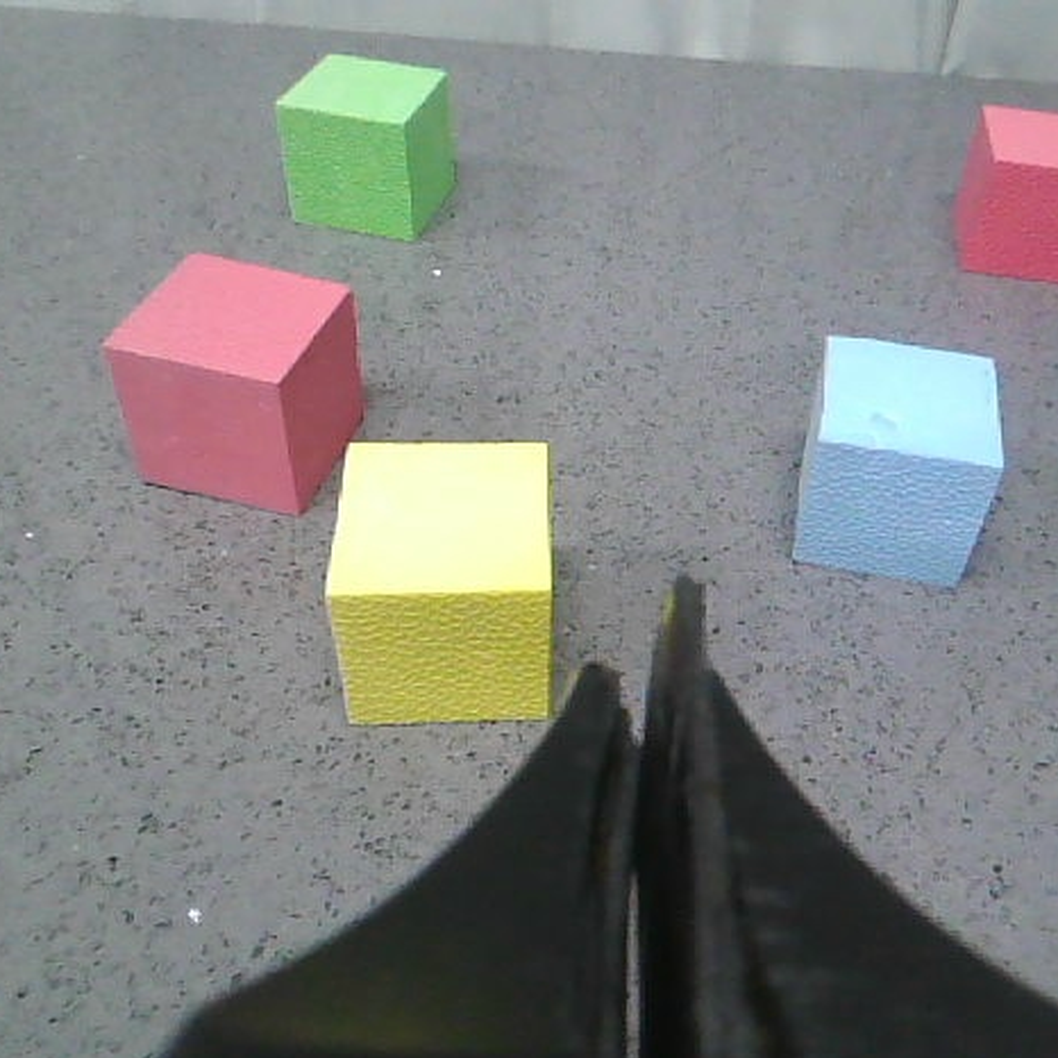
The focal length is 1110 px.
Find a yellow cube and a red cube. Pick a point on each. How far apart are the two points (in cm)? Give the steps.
Yellow cube: pixel (439, 580), depth ≈ 30.0 cm
Red cube: pixel (237, 362), depth ≈ 36.1 cm
Gap in the image plane ≈ 10.1 cm
Depth gap = 36.1 − 30.0 = 6.1 cm
Distance = √(gap in the image plane² + depth gap²) = √(10.1² + 6.1²) = 11.8 cm
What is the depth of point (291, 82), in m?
0.654
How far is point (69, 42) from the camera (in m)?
0.673
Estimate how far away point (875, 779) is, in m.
0.336
